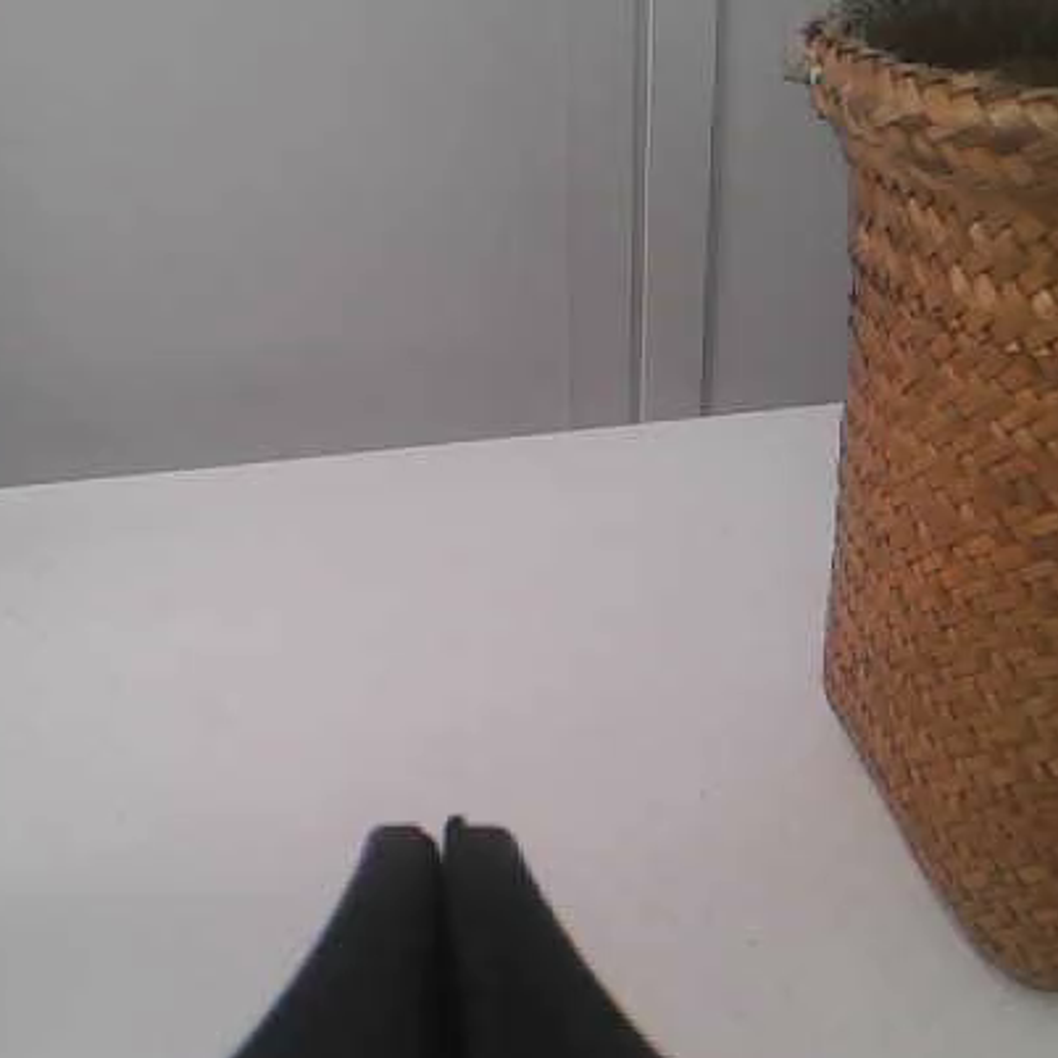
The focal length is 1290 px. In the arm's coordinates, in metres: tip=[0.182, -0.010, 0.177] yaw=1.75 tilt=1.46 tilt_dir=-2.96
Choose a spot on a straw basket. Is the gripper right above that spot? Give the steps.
Straw basket: pixel (1046, 527)
Going straight down, the gripper lands: below the picture
Error right in the picture ~ 0.135 m
Error up in the picture ~ 0.167 m
Picture right, in the arm's axes = (cos(yaw), sin(yaw)) = (cos(1.75), sin(1.75)) = (-0.178, 0.984)
Picture up, in the arm's axes = (-sin(yaw), cos(yaw)) = (-0.984, -0.178)
Move = error right * picture right + error up * picture up = 0.135 * (-0.178, 0.984) + 0.167 * (-0.984, -0.178) = (-0.188, 0.103) m
Target = tip + move = (0.182, -0.010) + (-0.188, 0.103) = (-0.006, 0.093) m
Length of the move = sqrt((-0.188)**2 + 0.103**2) = 0.214 m
Lined up (within 0.02 m)? 0.214 >= 0.02, so no
